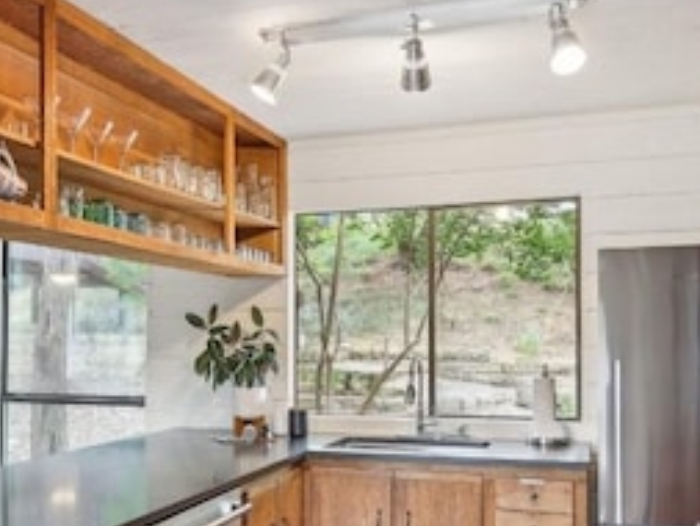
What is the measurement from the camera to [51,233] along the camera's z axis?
244cm

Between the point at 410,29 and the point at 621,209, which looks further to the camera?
the point at 621,209

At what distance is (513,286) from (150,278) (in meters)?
1.81

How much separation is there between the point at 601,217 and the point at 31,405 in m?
3.22

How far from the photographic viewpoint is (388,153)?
13.1 ft

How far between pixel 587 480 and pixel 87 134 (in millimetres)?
2237

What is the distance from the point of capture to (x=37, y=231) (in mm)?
2364

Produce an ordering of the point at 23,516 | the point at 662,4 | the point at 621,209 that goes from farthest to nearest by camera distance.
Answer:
the point at 621,209, the point at 662,4, the point at 23,516

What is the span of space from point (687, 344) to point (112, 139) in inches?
86.0

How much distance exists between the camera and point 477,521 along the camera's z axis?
3164 mm

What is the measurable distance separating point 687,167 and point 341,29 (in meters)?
1.81

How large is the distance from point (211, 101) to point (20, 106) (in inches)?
40.2

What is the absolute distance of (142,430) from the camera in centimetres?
421

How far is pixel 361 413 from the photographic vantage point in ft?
13.0

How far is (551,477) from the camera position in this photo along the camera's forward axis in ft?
10.2

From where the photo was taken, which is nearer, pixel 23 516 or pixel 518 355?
pixel 23 516

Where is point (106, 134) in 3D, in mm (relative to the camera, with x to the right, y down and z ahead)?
(-824, -426, 2783)

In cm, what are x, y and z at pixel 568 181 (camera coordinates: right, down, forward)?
(98, -36, 372)

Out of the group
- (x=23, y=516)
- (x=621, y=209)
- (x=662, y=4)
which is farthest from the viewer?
(x=621, y=209)

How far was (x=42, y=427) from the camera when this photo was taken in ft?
14.8

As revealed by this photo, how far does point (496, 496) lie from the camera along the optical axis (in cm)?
315

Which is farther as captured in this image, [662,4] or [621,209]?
[621,209]

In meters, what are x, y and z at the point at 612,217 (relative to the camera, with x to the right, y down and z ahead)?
(1.16, -0.19, 3.65)
